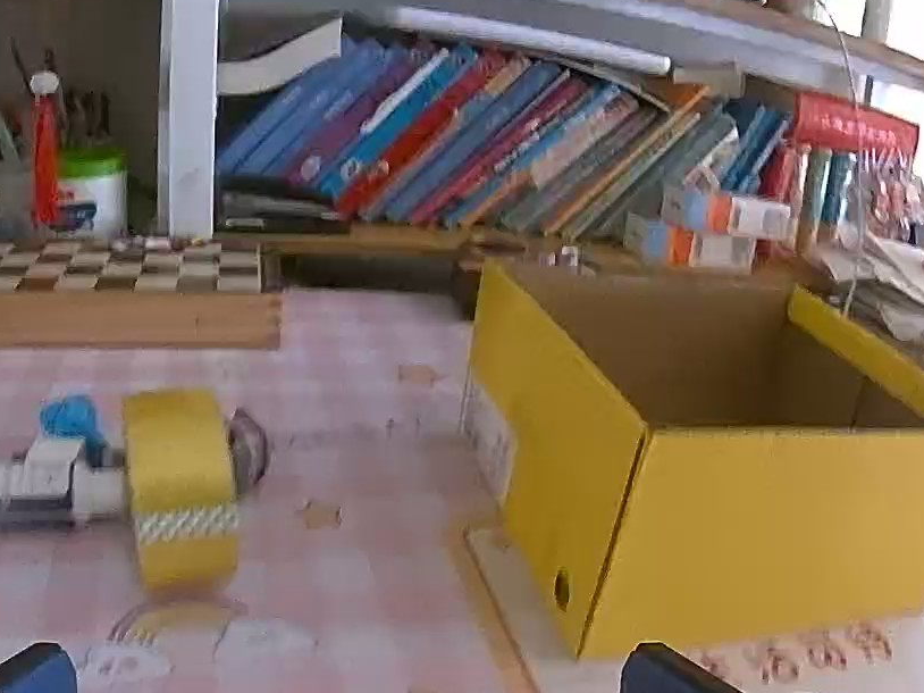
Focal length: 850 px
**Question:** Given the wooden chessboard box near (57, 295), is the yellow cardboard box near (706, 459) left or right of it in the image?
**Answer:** right

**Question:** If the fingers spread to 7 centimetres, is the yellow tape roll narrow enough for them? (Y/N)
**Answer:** Y

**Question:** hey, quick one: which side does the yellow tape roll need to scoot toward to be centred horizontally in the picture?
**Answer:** right

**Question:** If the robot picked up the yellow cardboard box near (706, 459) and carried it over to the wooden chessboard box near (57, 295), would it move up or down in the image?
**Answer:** up

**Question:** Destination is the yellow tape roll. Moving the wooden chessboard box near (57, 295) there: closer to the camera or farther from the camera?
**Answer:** closer

